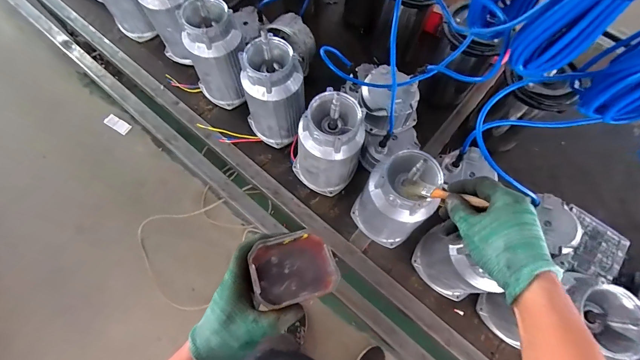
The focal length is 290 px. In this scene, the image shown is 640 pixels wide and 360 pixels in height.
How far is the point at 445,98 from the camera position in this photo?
0.74 meters

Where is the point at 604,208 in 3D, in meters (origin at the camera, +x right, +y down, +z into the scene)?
(0.673, 0.068, 0.692)

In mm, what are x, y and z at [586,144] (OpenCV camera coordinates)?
(659, -88, 724)

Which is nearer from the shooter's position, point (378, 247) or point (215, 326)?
point (215, 326)

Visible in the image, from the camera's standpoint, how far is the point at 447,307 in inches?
22.88

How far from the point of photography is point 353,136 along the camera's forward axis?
50.0 cm

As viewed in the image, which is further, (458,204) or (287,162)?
(287,162)

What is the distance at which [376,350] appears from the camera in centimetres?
125.3

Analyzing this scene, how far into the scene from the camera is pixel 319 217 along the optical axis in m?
0.64

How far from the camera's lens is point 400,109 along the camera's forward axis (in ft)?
1.91

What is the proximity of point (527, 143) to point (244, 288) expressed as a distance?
726mm

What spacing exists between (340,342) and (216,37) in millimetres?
1270

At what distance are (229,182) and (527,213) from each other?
21.62 inches

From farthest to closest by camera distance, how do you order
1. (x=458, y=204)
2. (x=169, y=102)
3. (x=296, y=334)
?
(x=296, y=334) → (x=169, y=102) → (x=458, y=204)

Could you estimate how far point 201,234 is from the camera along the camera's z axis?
1461 millimetres

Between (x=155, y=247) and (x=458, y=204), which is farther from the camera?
(x=155, y=247)

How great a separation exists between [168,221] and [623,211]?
161.7cm

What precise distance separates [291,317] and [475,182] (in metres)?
0.27

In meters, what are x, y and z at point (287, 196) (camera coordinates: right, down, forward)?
(-0.073, 0.036, 0.665)

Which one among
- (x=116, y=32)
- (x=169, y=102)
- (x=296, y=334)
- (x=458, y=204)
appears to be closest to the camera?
(x=458, y=204)

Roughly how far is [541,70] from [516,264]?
0.27 metres

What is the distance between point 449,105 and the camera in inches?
29.50

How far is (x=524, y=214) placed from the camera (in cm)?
30.7
